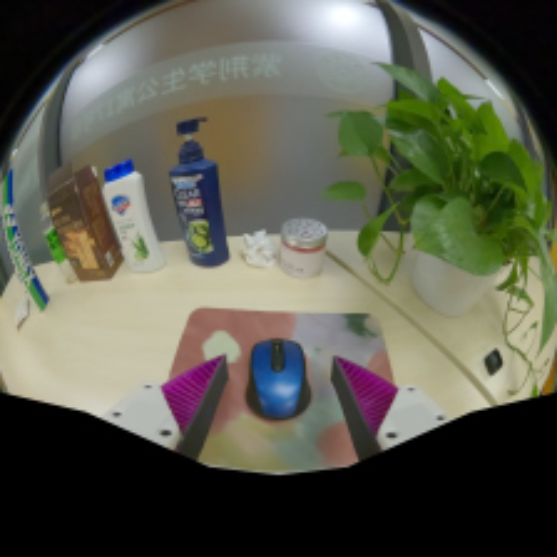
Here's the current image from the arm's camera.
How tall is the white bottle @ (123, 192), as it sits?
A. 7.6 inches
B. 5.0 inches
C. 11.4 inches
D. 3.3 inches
A
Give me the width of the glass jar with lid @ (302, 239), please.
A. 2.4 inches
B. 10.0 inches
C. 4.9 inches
A
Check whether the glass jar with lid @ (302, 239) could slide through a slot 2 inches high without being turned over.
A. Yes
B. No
B
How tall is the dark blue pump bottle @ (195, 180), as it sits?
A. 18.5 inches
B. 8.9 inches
B
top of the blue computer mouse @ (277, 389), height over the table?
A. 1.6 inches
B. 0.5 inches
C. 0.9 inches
A
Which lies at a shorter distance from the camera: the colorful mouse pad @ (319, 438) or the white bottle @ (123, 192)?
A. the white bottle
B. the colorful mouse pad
B
